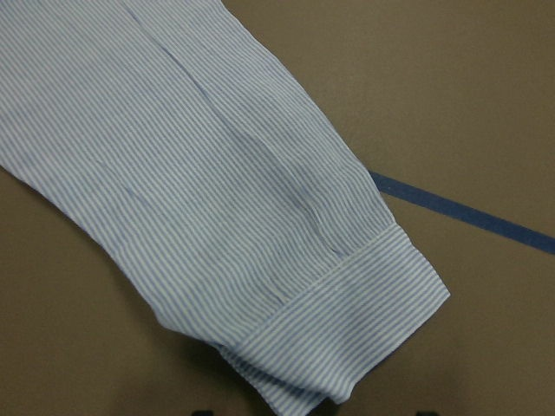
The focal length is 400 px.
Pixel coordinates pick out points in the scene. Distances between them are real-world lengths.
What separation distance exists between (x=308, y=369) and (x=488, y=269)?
10.9cm

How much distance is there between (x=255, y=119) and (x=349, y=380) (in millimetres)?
132

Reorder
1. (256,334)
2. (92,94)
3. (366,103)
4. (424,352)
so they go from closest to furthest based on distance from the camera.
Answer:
1. (256,334)
2. (424,352)
3. (92,94)
4. (366,103)

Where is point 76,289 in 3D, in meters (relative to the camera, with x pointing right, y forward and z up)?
(-0.087, 0.173, -0.036)

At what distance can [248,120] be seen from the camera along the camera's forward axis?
8.19 inches

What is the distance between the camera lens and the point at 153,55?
0.22 meters

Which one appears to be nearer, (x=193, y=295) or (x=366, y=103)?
(x=193, y=295)

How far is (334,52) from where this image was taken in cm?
25.0

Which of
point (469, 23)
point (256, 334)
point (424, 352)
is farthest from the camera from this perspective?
point (469, 23)

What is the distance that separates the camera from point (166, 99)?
0.693 ft

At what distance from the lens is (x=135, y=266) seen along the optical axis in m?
0.17

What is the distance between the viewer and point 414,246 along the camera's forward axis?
202 millimetres

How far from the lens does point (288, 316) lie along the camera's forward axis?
0.547 ft

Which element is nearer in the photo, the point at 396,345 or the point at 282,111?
the point at 396,345

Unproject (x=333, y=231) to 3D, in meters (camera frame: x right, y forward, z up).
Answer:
(0.026, 0.189, -0.012)

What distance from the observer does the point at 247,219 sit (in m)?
0.19

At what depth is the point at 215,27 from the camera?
9.33 inches

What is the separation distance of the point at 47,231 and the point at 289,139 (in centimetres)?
12.2

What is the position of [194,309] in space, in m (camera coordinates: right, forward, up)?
(-0.034, 0.164, -0.042)

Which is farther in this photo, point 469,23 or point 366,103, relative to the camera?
point 469,23

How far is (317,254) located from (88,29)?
0.586 feet

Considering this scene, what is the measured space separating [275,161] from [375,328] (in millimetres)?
90

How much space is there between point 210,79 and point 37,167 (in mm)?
96
